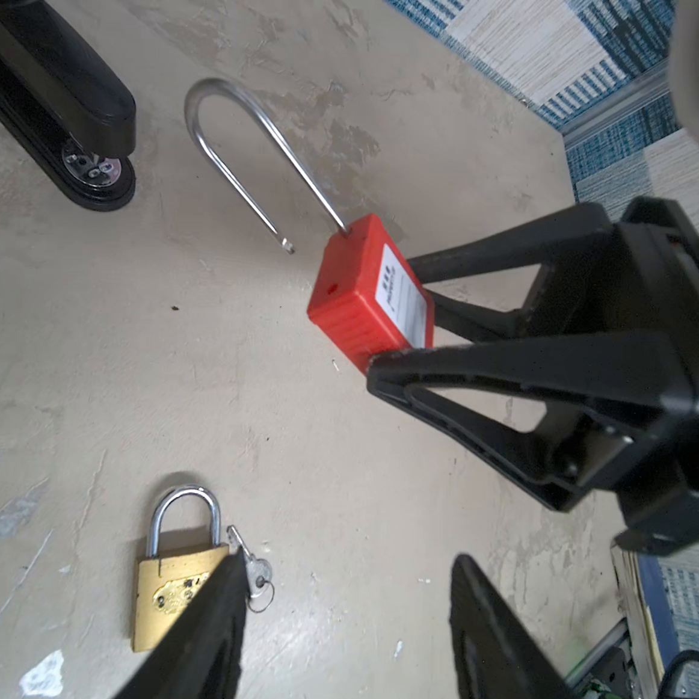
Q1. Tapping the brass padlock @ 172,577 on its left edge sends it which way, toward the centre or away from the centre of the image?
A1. Toward the centre.

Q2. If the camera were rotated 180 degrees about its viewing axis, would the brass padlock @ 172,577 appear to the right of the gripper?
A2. Yes.

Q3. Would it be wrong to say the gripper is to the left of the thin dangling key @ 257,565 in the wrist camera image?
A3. Yes.

